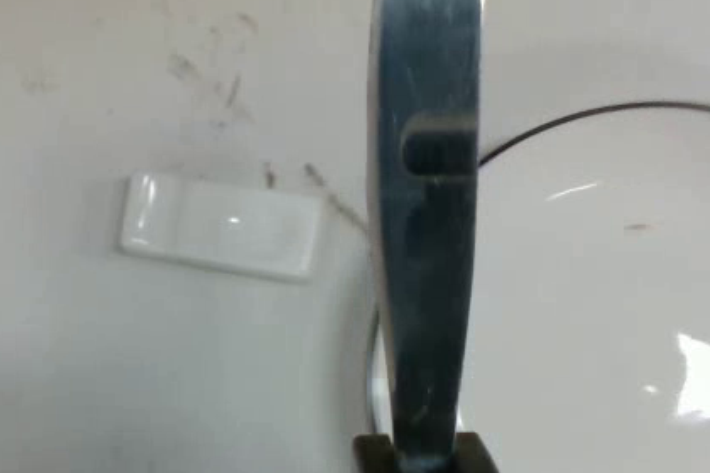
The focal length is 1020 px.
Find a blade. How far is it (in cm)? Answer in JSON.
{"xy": [425, 31], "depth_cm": 15.5}
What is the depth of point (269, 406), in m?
0.390
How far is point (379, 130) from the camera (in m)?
0.164
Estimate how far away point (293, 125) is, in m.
0.385
